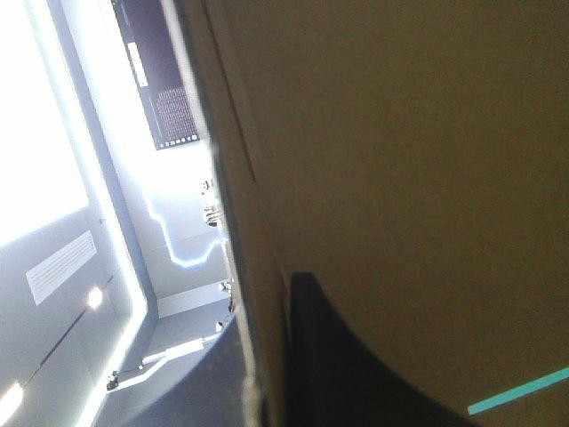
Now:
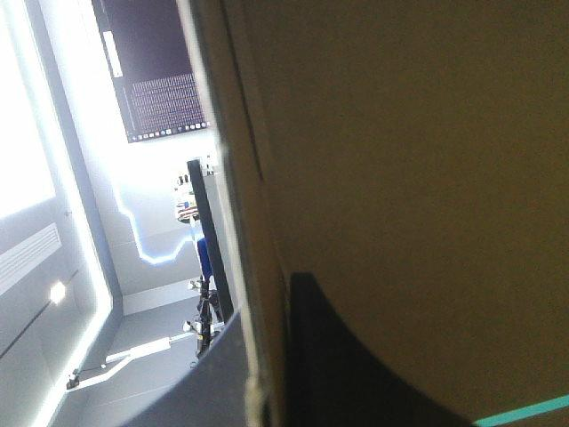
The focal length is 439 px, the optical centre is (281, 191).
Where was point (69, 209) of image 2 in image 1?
[103, 216]
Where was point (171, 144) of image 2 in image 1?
[197, 150]
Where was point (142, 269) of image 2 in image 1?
[175, 272]
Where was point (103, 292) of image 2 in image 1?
[138, 296]
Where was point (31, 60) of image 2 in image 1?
[61, 75]
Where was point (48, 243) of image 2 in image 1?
[84, 250]
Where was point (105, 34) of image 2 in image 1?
[129, 45]
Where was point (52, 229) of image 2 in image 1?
[88, 237]
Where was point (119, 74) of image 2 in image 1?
[144, 83]
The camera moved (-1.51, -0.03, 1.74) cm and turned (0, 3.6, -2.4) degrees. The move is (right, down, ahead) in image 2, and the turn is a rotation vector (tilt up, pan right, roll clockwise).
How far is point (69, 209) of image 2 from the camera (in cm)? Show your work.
In image 1: (103, 216)
Lens distortion: small
Corrected for the turn = (103, 216) rotated by (0, -3.6, 2.4) degrees = (69, 208)
Parallax in y = 208 - 209 = -1 px, too small to triangulate
Estimated depth ≈ 313.4 cm
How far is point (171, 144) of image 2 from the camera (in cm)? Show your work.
In image 1: (197, 150)
Lens distortion: small
Corrected for the turn = (197, 150) rotated by (0, -3.6, 2.4) degrees = (170, 145)
Parallax in x = 170 - 171 = -1 px, too small to triangulate
Estimated depth ≈ 334.9 cm
